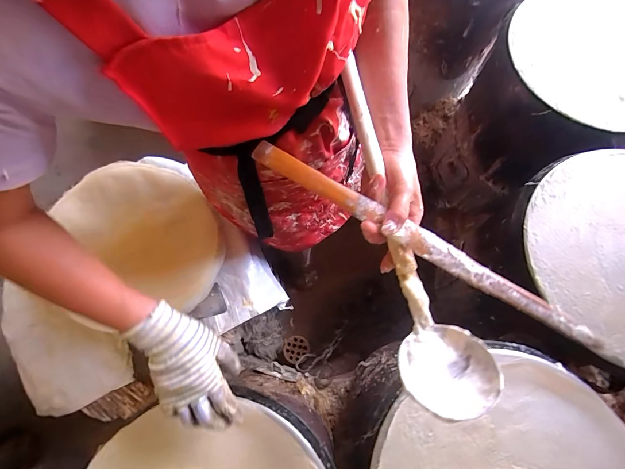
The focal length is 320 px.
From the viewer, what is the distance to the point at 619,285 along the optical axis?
0.540m

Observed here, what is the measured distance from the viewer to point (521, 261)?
564 millimetres

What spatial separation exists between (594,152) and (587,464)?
0.544 meters

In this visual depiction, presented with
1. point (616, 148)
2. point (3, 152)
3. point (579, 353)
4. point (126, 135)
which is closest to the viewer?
point (3, 152)

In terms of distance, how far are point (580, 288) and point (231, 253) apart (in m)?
0.675

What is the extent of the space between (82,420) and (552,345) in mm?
1547

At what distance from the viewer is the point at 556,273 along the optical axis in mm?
538

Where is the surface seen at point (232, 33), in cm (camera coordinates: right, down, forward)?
(-6.1, -15.4, 25.1)

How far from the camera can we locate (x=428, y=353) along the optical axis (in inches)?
13.61

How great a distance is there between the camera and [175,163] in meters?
0.873

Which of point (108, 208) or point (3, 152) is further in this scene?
point (108, 208)

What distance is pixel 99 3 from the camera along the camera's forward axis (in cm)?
19.1

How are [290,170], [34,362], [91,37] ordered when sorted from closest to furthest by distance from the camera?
[91,37]
[290,170]
[34,362]

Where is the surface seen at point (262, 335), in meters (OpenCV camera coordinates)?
(-0.197, 0.399, 1.274)

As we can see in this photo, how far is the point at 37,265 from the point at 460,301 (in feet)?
2.782

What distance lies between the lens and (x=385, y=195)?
360 mm

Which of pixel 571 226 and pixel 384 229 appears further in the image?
pixel 571 226

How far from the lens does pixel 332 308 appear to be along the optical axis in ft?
4.482

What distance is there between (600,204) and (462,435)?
478mm

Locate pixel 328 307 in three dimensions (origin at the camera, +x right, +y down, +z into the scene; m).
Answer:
(0.067, 0.311, 1.370)

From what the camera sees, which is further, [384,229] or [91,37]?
[384,229]

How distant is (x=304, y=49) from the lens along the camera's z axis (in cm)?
27.9

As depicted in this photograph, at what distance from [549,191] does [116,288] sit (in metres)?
0.700
